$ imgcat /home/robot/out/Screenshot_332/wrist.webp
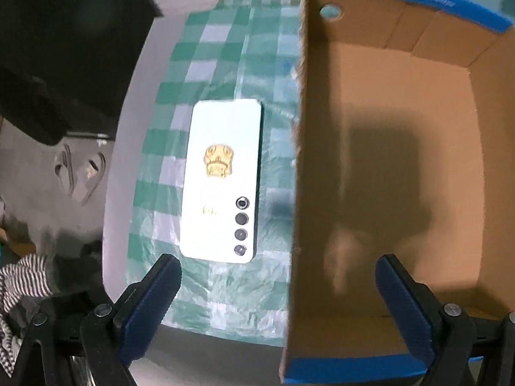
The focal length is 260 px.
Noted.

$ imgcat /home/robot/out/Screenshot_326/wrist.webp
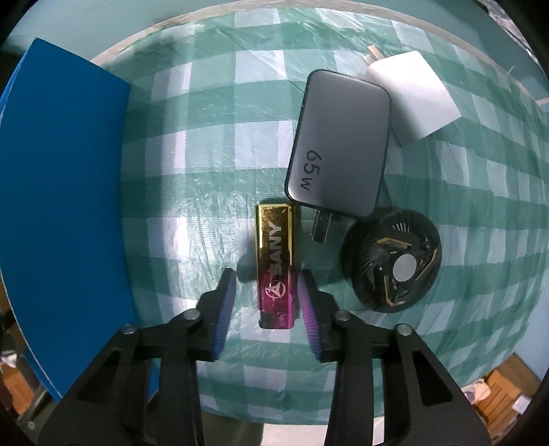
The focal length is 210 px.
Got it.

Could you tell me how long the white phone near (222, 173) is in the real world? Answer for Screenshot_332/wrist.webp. Approximately 17 cm
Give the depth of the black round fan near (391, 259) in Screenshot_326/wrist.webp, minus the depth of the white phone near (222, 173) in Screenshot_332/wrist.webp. -16 cm
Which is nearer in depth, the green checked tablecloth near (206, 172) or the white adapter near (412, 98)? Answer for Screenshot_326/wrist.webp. The white adapter
